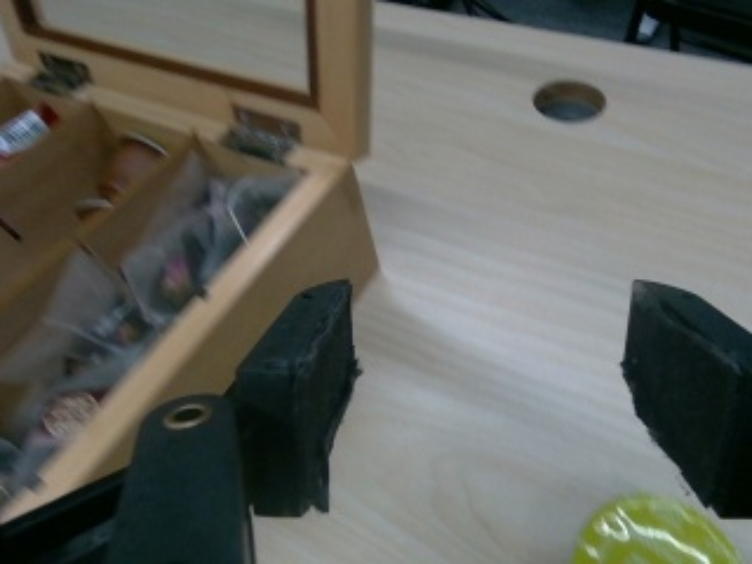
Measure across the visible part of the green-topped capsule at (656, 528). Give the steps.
Actual size ≈ 4.1 cm
Opposite edges: (583, 528), (717, 528)
Size in pixels = 717 - 583 = 134 px
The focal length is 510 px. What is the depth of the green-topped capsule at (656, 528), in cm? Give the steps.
Depth = focal length × actual size / size in pixels = 510 × 4.1 / 134 = 15.6 cm
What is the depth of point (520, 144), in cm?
32.8
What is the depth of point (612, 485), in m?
0.202
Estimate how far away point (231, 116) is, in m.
0.233
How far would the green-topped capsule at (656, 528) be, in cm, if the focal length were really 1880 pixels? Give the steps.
Depth = focal length × actual size / size in pixels = 1880 × 4.1 / 134 = 57.5 cm
